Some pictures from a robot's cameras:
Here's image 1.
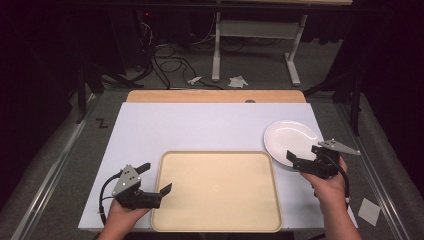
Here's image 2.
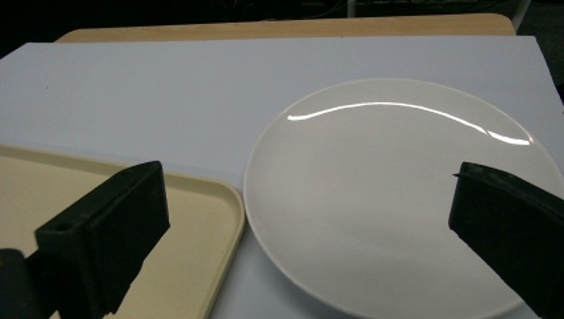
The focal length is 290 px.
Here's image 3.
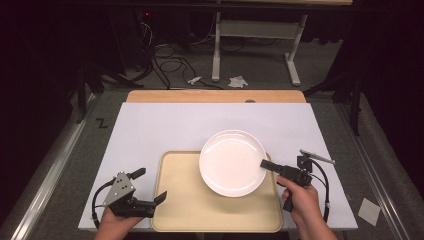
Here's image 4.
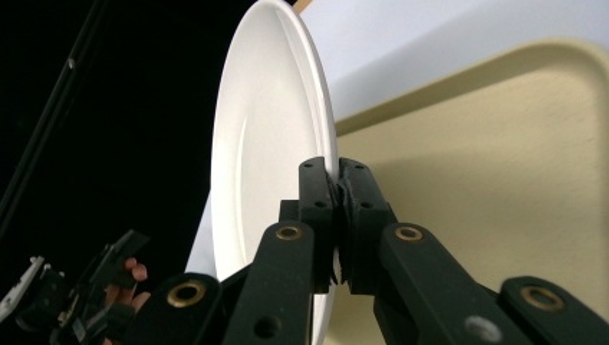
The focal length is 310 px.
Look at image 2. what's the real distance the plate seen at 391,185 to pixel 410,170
Around 1.9 cm.
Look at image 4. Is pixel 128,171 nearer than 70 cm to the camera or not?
No.
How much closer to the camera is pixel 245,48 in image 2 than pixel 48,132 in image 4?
60.8 cm.
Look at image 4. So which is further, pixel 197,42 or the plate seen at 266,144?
Pixel 197,42.
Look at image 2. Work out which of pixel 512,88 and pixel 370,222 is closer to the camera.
Pixel 370,222.
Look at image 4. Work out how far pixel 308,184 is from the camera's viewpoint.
Around 8.8 cm.
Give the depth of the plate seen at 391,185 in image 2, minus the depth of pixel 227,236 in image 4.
-3.3 cm.
